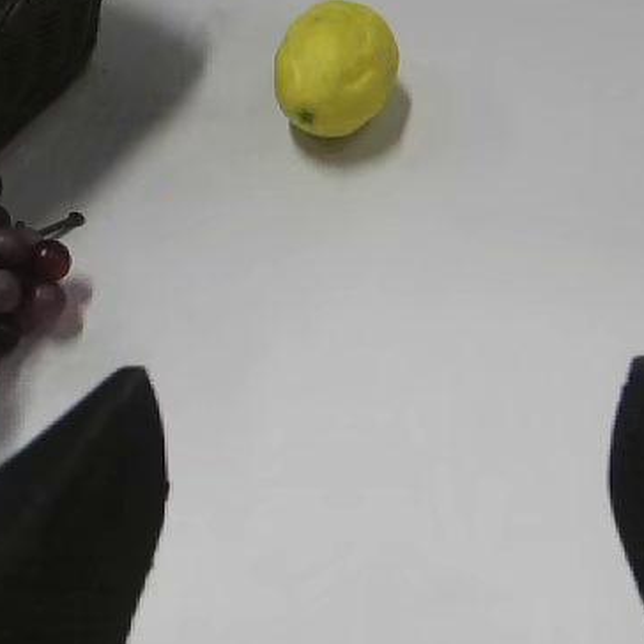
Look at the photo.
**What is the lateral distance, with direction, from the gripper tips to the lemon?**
Left 2.1 cm.

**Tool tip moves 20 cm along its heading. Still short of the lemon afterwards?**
Yes.

